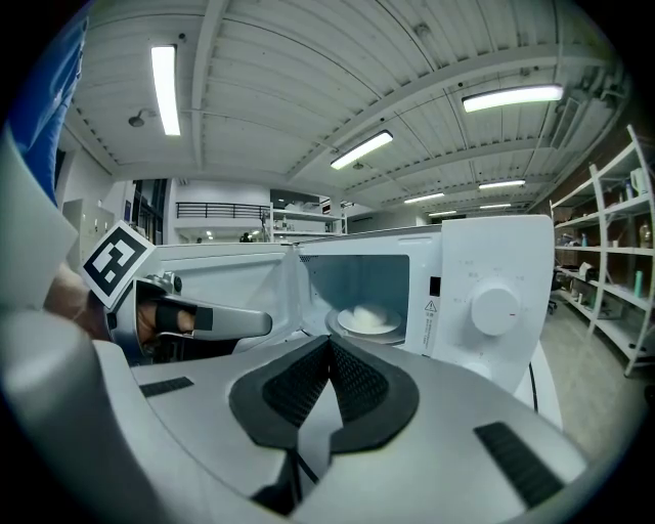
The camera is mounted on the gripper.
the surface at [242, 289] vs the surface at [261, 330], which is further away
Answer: The surface at [242, 289].
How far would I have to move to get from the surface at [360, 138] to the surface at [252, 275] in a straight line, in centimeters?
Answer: 284.3 cm.
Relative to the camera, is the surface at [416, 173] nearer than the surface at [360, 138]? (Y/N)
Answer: N.
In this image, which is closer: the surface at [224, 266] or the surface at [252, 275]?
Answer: The surface at [224, 266].
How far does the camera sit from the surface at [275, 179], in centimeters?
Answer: 320.8 cm.
